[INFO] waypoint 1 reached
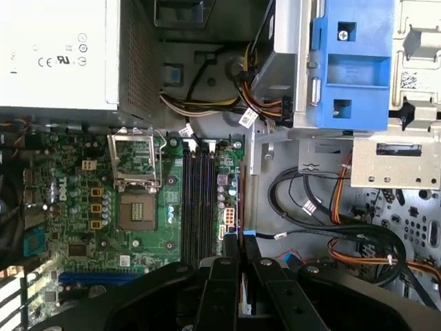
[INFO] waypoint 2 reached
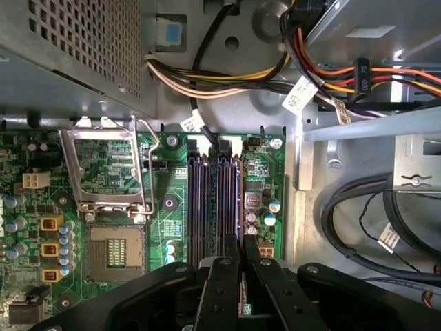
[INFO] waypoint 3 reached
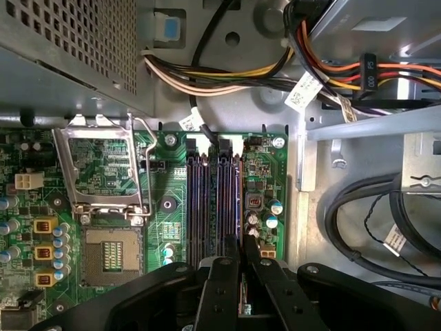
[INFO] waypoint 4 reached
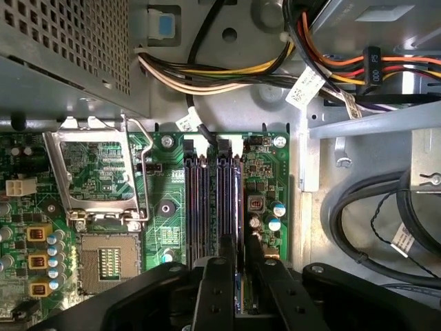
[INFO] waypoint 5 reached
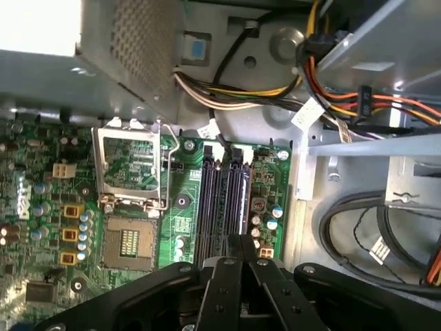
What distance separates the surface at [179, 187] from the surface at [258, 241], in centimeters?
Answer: 7.4
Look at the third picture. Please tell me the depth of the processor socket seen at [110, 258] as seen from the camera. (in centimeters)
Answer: 18.7
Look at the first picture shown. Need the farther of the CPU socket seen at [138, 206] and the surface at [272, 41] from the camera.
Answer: CPU socket seen at [138, 206]
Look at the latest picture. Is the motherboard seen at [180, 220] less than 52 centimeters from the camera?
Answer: Yes.
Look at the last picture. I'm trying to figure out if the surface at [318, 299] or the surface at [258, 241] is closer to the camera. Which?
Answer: surface at [318, 299]
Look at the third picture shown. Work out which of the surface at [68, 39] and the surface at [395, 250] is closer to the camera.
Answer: surface at [68, 39]
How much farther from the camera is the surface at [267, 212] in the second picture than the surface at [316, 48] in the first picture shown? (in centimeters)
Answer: 2.8
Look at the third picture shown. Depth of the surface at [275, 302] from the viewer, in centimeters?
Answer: 8.3
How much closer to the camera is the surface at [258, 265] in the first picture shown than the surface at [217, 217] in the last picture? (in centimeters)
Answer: 8.8
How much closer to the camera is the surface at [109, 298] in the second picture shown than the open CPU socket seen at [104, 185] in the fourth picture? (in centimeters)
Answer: 8.8
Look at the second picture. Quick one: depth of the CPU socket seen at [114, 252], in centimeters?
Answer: 19.3
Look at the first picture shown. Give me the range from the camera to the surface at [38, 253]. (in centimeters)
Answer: 30.7
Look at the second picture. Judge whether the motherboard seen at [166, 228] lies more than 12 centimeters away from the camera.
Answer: Yes.
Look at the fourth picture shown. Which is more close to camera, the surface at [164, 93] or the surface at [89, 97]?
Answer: surface at [89, 97]
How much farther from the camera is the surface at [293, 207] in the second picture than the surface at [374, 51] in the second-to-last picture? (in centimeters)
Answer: 5.7
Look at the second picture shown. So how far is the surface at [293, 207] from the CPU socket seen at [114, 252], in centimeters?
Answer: 13.5
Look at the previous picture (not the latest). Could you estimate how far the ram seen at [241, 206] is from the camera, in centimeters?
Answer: 16.6
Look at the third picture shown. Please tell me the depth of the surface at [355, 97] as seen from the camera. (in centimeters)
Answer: 16.4
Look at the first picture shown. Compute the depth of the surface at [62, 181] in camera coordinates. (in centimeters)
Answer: 30.5
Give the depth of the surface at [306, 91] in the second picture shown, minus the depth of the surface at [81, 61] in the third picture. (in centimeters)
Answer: 7.3
